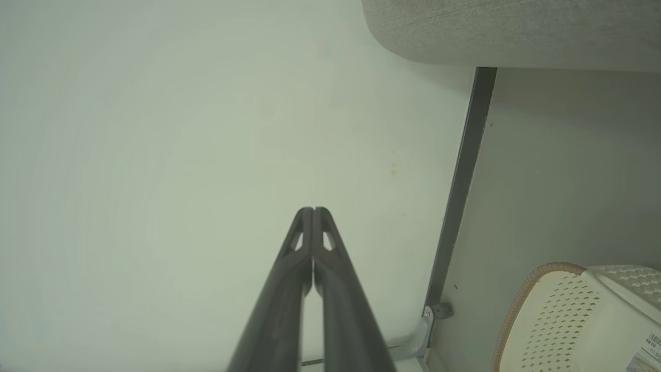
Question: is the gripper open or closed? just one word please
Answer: closed

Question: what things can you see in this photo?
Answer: there's a dark gripper, a big pale flat surface, a grey rounded object, a dark strip and a cream woven-look basket.

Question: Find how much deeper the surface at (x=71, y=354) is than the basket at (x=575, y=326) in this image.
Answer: 10 inches, approximately.

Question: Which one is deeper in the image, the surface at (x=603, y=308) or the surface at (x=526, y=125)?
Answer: The surface at (x=526, y=125) is farther.

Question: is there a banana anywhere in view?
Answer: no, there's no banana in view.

